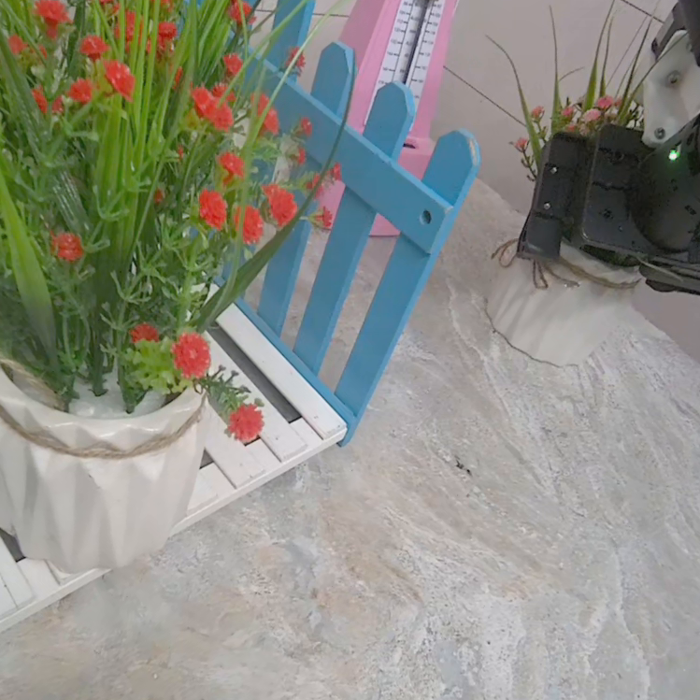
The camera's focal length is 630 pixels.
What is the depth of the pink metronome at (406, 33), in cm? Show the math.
True size ≈ 7.5 cm
Opposite edges: (345, 23), (449, 41)
Apparent size = √((449 − 345)² + (41 − 23)²) = 106 px
Distance = focal length × true size ÷ apparent size = 630 × 7.5 ÷ 106 = 44.6 cm
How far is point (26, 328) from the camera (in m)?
0.178
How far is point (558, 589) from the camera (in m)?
0.333
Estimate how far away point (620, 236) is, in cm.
36.9
